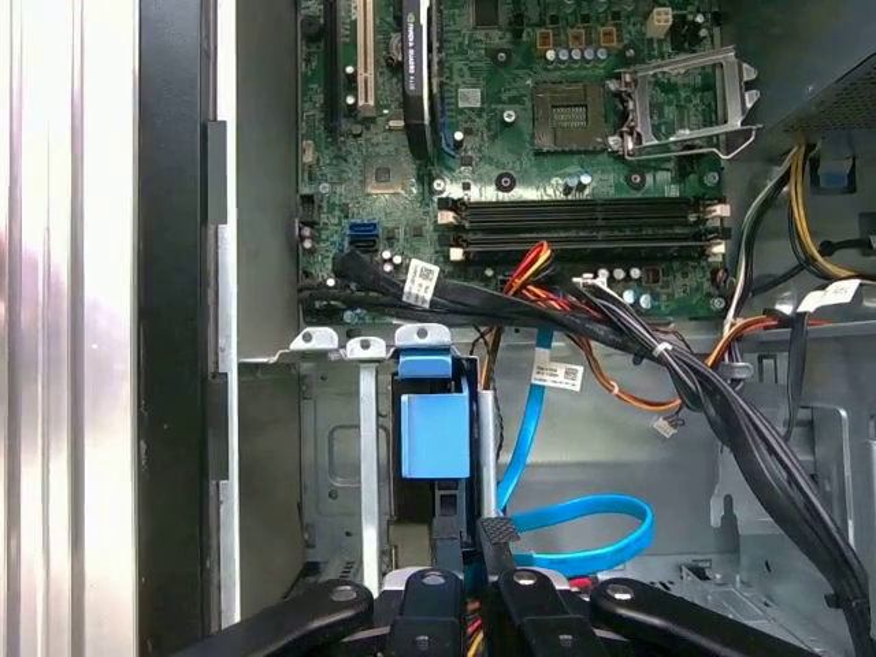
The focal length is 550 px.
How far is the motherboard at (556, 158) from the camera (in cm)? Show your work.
Real size ≈ 24.2 cm
Edges: (301, 158), (720, 158)
Size in the image = 720 - 301 = 419 px
Depth = focal length · real size / size in the image = 550 · 24.2 / 419 = 31.8 cm
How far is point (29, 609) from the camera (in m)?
0.329
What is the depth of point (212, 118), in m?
0.164
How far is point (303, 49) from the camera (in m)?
0.323
